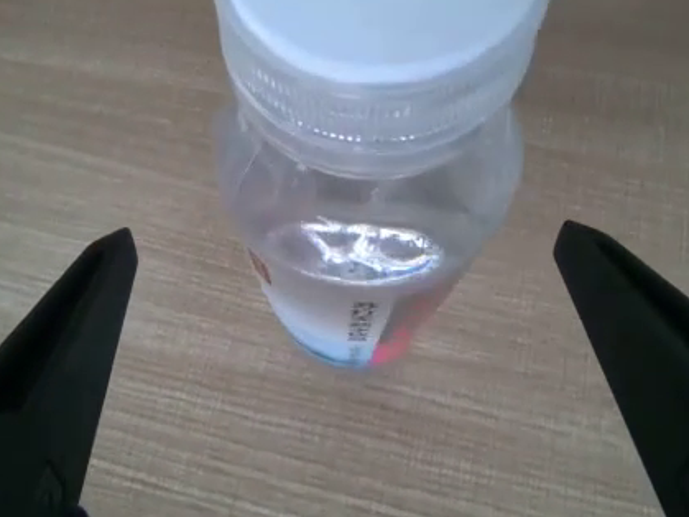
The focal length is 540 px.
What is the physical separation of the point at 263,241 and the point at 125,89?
10.28 inches

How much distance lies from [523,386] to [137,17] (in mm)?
326

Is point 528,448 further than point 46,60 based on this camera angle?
No

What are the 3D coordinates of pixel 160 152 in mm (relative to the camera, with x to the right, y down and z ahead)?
(-108, -62, 306)

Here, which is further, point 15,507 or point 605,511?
point 605,511

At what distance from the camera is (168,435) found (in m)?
0.248

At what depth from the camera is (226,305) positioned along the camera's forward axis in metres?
0.273

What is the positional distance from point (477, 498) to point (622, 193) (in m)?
0.182

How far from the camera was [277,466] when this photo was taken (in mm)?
246

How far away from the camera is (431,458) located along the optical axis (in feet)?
0.830

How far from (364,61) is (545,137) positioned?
0.885 ft

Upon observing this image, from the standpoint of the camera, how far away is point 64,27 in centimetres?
34.2

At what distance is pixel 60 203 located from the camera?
29.1 centimetres

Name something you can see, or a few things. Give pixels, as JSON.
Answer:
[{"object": "bottle", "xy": [370, 224]}]

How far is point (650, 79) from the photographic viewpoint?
0.340 meters

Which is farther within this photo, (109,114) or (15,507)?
(109,114)

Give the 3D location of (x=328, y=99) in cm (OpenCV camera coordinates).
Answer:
(-0.3, -2.4, 8.3)

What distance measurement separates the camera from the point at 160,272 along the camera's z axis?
0.910ft
